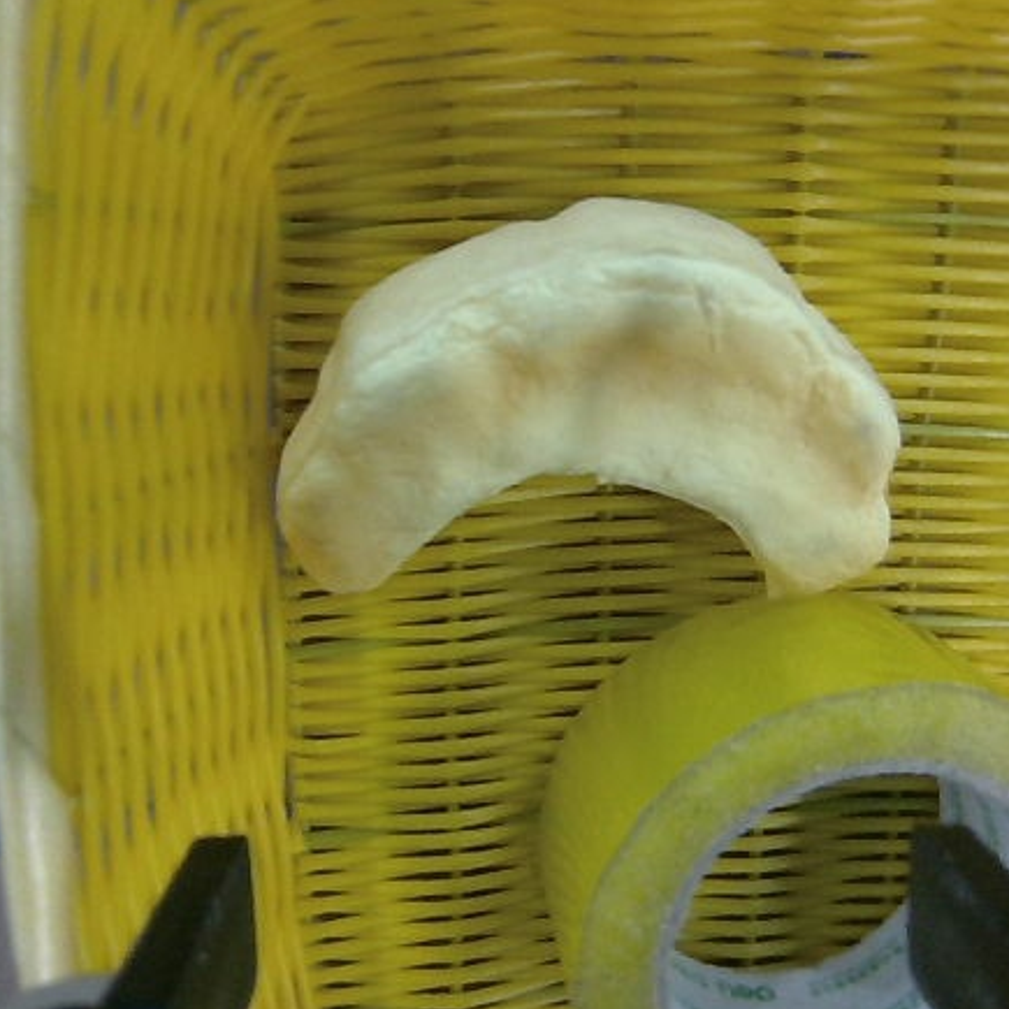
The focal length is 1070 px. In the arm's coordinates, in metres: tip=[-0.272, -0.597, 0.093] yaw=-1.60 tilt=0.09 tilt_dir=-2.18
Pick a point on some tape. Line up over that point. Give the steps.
Tape: pixel (764, 701)
Spot straight below the gripper: (527, 690)
Error right in the image: about 0.038 m
Error up in the image: about 0.012 m
Image right, in the arm's axes = (cos(yaw), sin(yaw)) = (cos(-1.60), sin(-1.60)) = (-0.029, -1.000)
Image up, in the arm's axes = (-sin(yaw), cos(yaw)) = (1.000, -0.029)
Move = error right * image right + error up * image up = 0.038 * (-0.029, -1.000) + 0.012 * (1.000, -0.029) = (0.011, -0.038) m
Goal = tip + move = (-0.272, -0.597) + (0.011, -0.038) = (-0.261, -0.635) m
Distance to move = sqrt(0.011^2 + (-0.038)^2) = 0.040 m
Already lined up (within 0.02 m)? 0.040 >= 0.02, so no
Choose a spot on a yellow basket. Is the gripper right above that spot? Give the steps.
Yellow basket: pixel (235, 110)
Spot straight below the gripper: (527, 690)
Error right in the image: about -0.052 m
Error up in the image: about 0.117 m
Image right, in the arm's axes = (cos(yaw), sin(yaw)) = (cos(-1.60), sin(-1.60)) = (-0.029, -1.000)
Image up, in the arm's axes = (-sin(yaw), cos(yaw)) = (1.000, -0.029)
Move = error right * image right + error up * image up = -0.052 * (-0.029, -1.000) + 0.117 * (1.000, -0.029) = (0.119, 0.049) m
Goal = tip + move = (-0.272, -0.597) + (0.119, 0.049) = (-0.153, -0.548) m
Distance to move = sqrt(0.119^2 + 0.049^2) = 0.129 m
Lined up (within 0.02 m)? 0.129 >= 0.02, so no
